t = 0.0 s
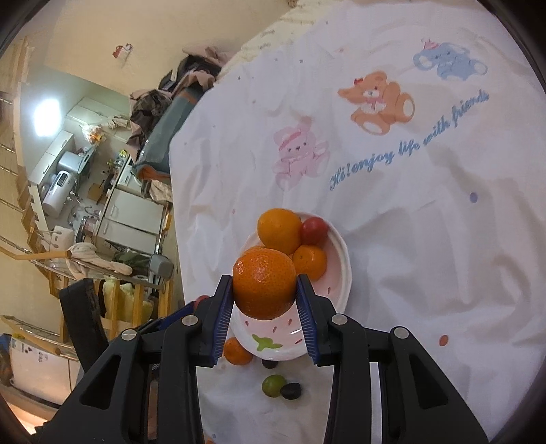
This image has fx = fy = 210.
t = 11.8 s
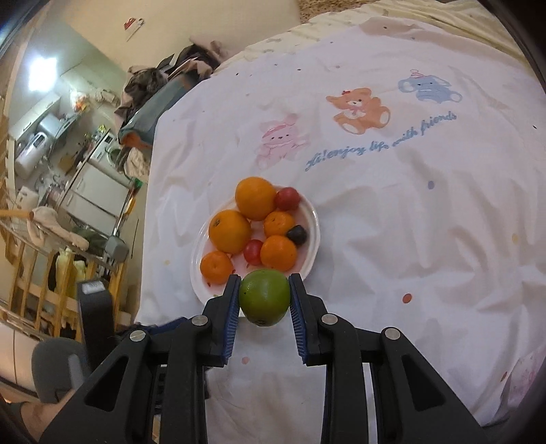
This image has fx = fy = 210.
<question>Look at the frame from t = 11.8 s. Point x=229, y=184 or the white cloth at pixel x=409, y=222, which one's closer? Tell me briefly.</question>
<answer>Going with the white cloth at pixel x=409, y=222.</answer>
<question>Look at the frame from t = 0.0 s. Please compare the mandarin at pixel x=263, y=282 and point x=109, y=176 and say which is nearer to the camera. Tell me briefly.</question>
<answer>The mandarin at pixel x=263, y=282 is closest.</answer>
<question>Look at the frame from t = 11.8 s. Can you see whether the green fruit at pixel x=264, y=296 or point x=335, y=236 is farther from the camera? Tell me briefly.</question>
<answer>Looks like point x=335, y=236.</answer>
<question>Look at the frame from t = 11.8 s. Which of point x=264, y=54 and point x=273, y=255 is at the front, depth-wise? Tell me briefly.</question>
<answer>That's point x=273, y=255.</answer>
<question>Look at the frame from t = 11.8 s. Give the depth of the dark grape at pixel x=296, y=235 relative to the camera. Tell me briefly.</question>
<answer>Estimated at 0.246 m.</answer>
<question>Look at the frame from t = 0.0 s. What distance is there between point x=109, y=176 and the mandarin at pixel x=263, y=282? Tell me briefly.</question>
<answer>Somewhere around 3.225 m.</answer>
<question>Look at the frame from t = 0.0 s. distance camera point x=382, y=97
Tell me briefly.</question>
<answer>That's 0.229 m.</answer>
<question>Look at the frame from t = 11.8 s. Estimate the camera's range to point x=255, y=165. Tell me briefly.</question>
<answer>It's 0.369 m away.</answer>
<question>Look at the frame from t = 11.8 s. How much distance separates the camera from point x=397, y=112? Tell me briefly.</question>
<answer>Point x=397, y=112 sits about 0.251 m away.</answer>
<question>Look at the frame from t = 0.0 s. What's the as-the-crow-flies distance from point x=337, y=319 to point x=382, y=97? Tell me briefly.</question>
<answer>My estimate is 0.309 m.</answer>
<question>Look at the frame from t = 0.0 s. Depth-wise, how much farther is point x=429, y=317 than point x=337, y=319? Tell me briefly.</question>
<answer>About 0.057 m further away.</answer>
